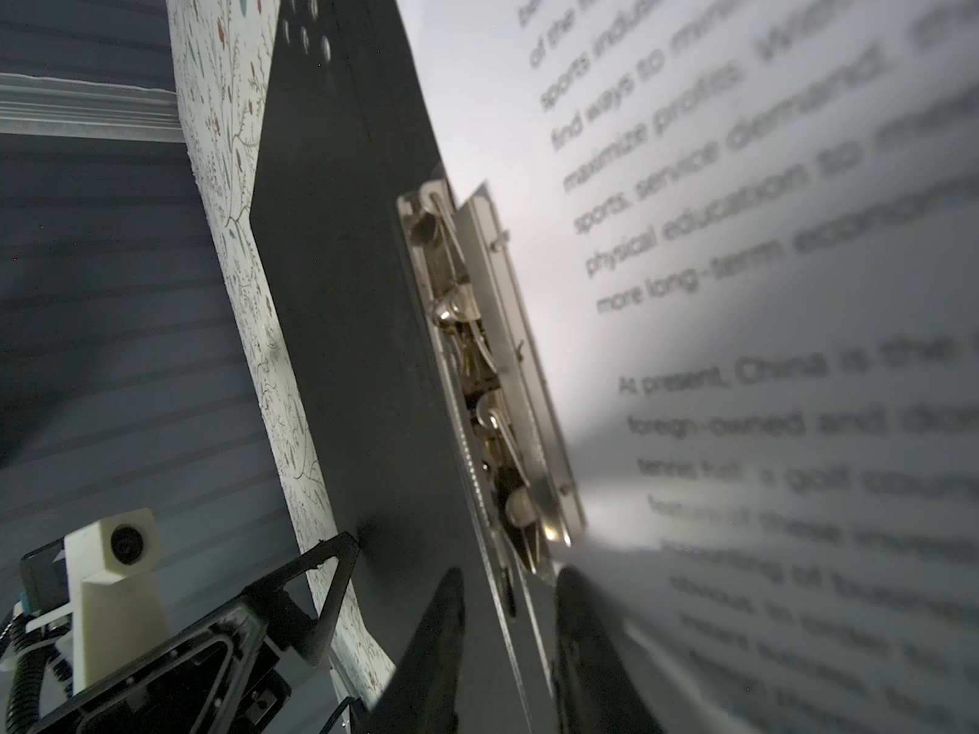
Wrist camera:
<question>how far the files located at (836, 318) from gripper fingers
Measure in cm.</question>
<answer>I'd put it at 8.2cm.</answer>
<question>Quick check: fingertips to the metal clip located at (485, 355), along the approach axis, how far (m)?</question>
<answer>The metal clip located at (485, 355) is 0.022m ahead.</answer>
